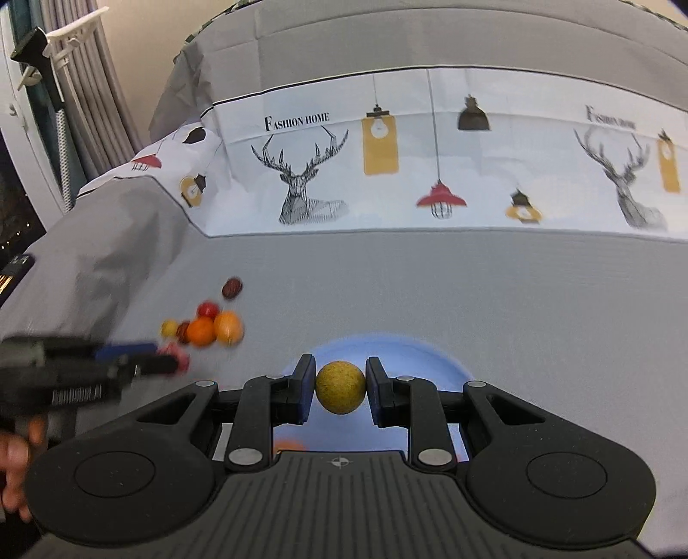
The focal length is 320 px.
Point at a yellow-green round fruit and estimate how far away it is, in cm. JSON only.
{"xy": [340, 381], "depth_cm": 12.7}
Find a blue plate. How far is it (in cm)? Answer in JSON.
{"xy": [326, 431], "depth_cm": 26.5}
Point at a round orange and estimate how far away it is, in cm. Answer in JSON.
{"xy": [201, 329], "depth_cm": 35.8}
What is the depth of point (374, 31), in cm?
44.8
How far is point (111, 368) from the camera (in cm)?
16.5
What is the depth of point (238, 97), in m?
0.55
